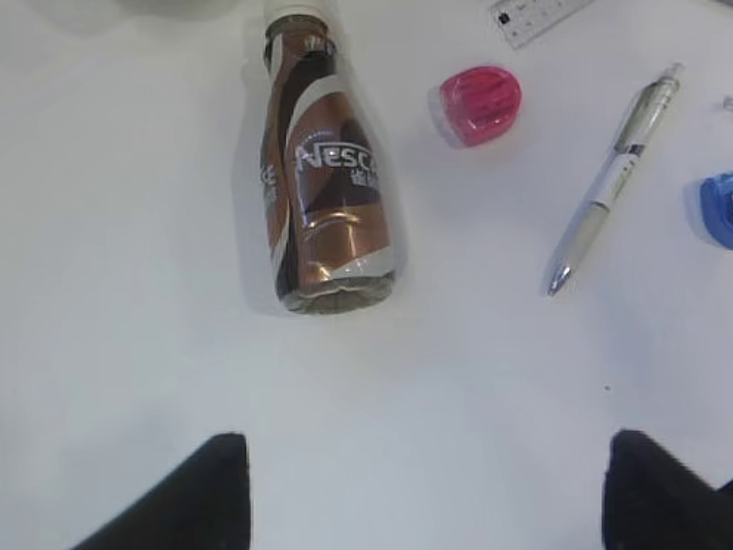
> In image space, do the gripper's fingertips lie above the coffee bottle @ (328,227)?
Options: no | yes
no
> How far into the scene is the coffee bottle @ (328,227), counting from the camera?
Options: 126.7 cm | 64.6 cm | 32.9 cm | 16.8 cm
32.9 cm
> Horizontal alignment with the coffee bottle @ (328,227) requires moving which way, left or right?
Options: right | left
left
